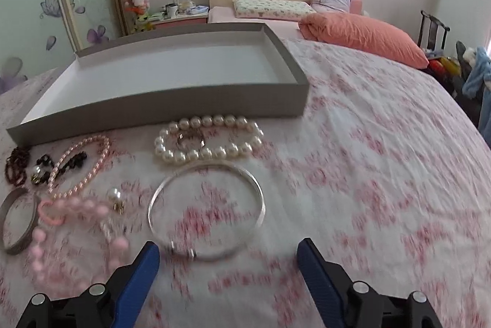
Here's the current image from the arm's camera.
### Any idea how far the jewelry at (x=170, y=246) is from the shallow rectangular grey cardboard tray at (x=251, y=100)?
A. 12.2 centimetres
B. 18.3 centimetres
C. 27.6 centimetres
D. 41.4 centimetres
A

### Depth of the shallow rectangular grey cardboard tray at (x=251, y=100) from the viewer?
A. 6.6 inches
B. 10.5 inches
A

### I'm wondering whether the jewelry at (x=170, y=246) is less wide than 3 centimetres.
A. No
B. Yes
A

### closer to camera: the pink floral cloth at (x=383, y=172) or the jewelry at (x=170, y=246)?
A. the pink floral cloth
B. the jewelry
B

